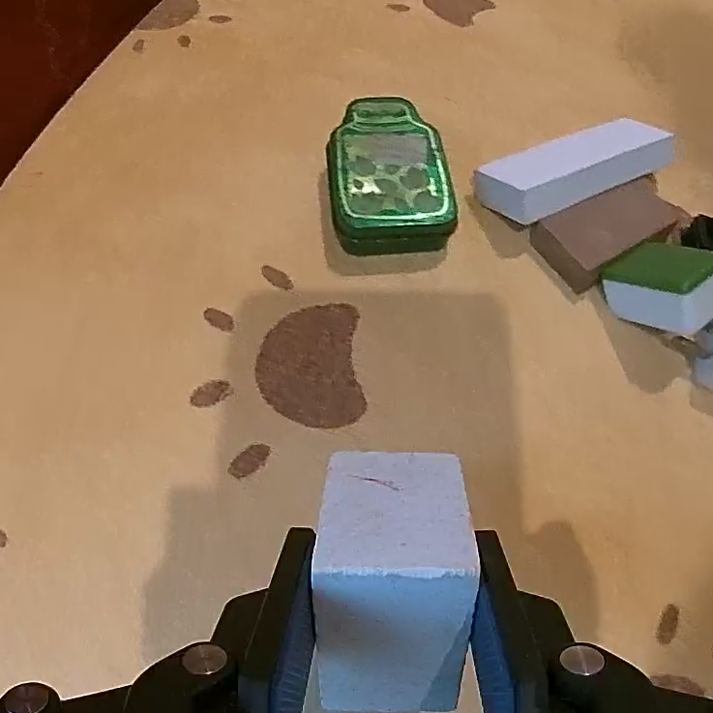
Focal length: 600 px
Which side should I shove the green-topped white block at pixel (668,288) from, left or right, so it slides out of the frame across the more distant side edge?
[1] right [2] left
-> 1
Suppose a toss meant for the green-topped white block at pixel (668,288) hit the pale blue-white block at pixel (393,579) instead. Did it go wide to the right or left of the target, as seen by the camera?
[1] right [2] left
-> 2
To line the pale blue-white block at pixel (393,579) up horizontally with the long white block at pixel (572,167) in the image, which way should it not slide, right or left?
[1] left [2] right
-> 1
